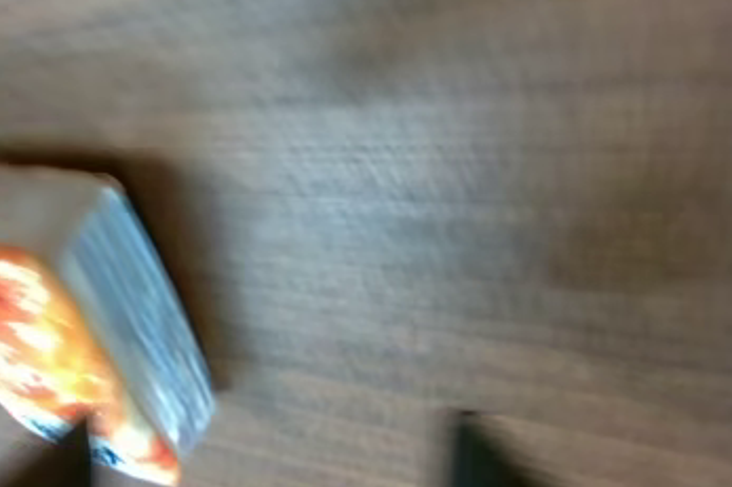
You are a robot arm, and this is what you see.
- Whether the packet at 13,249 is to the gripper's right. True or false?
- false
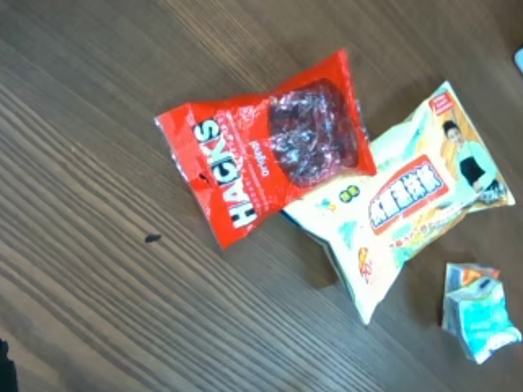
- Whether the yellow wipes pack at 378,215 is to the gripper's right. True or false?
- true
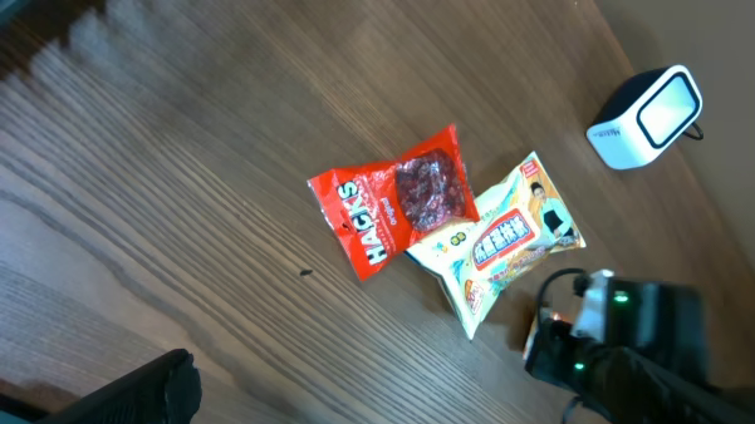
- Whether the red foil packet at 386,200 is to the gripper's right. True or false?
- false
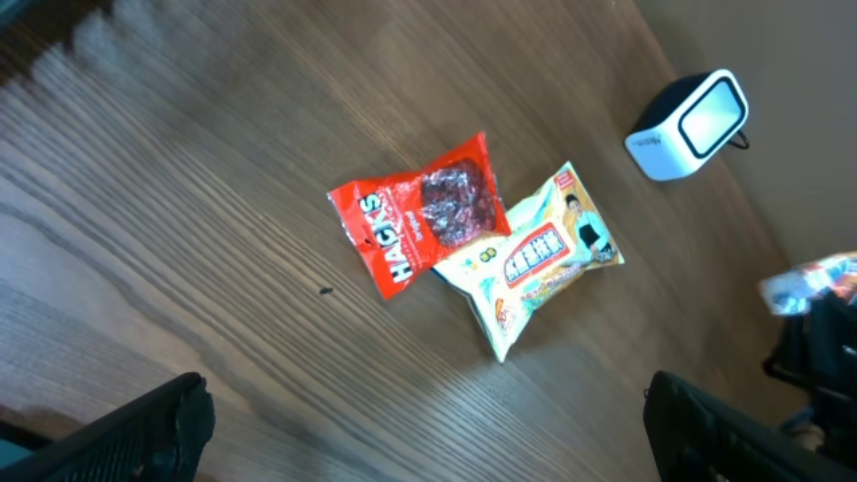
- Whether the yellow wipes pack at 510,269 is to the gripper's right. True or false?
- true
